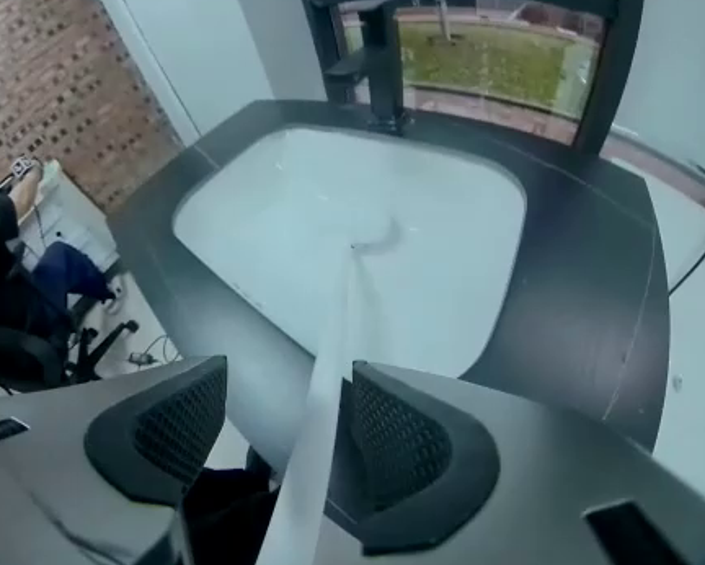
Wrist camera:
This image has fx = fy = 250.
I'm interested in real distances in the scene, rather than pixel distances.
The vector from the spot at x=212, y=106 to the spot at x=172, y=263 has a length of 51.5 inches.
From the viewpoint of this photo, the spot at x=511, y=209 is 13.0 inches away.
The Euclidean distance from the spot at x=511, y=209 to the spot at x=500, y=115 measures 29.7 inches.
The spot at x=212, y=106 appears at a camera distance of 40.9 inches.
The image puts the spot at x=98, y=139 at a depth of 45.6 inches.
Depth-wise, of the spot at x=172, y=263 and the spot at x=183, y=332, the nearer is the spot at x=183, y=332.
